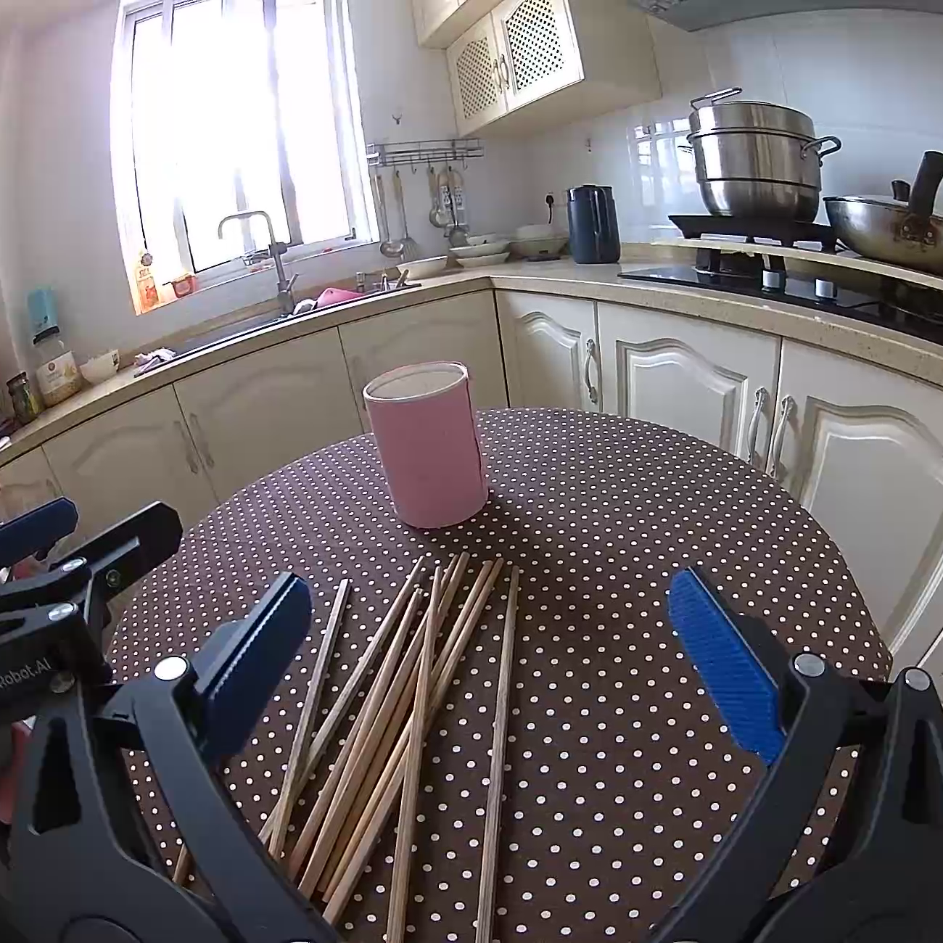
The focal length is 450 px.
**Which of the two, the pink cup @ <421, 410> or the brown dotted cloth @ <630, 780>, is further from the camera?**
the pink cup

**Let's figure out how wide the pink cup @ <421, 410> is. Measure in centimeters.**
7.6 centimeters

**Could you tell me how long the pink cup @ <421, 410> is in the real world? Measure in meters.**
0.137 meters

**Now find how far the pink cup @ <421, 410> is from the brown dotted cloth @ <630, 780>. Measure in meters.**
0.260 meters

